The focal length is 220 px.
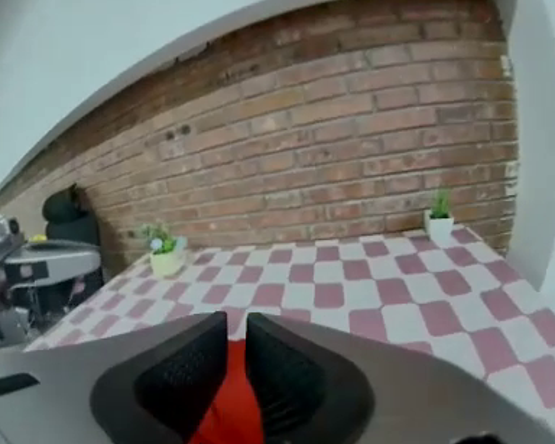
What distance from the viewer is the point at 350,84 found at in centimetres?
53.1

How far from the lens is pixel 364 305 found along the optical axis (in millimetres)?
426

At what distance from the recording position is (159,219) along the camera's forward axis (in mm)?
815

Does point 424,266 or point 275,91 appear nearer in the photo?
point 424,266

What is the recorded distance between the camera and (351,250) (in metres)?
0.625

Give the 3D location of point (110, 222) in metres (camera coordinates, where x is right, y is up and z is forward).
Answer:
(-0.819, -0.010, 0.888)

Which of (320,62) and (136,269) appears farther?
(136,269)

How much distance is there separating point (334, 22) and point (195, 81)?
1.484 feet

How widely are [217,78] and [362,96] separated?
429 millimetres

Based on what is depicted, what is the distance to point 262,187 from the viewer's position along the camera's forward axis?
2.261ft

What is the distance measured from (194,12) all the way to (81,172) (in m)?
0.947

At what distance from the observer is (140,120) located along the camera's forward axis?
666mm

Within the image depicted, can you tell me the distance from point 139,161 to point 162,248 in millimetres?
387

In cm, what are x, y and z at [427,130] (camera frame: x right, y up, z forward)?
(42.7, 24.4, 54.1)

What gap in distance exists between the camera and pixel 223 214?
0.752 m

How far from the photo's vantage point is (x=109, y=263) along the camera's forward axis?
1.009 m

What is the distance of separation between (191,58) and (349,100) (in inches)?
19.90

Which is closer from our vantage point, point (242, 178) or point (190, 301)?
point (190, 301)

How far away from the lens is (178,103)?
62.2 cm

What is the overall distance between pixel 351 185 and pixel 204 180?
18.91 inches

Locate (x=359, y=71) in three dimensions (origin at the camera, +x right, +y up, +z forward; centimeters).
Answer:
(23.5, 39.9, 51.3)

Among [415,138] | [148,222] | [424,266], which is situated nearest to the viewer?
[424,266]

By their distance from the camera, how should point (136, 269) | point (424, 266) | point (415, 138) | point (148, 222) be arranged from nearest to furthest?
point (424, 266) → point (415, 138) → point (136, 269) → point (148, 222)
